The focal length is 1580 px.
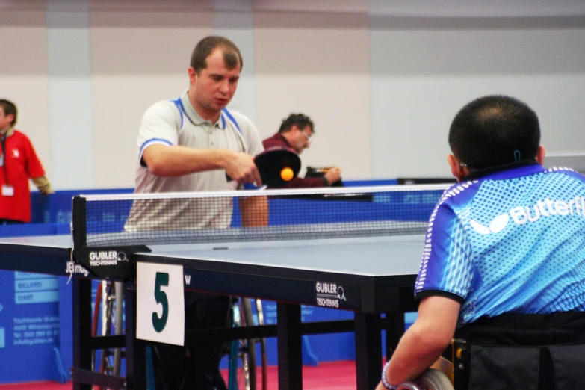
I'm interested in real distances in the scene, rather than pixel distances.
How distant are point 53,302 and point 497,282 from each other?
6.29 m

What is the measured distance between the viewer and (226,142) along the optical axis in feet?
19.4

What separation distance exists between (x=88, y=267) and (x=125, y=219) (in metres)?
4.65

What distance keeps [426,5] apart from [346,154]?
2.29 meters

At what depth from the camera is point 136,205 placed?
5611mm

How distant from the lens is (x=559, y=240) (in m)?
2.85

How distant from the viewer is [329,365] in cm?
996

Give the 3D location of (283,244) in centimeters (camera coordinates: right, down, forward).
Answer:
(-3, 15, 493)

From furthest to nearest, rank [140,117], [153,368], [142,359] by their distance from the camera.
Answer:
1. [140,117]
2. [153,368]
3. [142,359]

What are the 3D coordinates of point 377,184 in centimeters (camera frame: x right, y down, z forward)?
(82, -10, 1519)

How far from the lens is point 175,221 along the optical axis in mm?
5611

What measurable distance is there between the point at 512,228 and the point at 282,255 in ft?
4.45

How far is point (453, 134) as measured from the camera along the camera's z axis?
119 inches

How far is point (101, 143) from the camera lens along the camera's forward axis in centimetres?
1911

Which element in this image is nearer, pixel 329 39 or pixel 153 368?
pixel 153 368

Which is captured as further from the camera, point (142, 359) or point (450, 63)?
point (450, 63)

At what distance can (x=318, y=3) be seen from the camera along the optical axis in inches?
801

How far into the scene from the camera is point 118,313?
235 inches

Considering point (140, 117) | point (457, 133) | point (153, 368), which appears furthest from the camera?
point (140, 117)

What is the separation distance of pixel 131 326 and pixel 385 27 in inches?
655

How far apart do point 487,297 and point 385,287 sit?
27 cm

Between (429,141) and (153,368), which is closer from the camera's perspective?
(153,368)

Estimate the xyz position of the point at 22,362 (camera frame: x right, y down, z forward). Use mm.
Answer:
(-1515, 940, 8863)
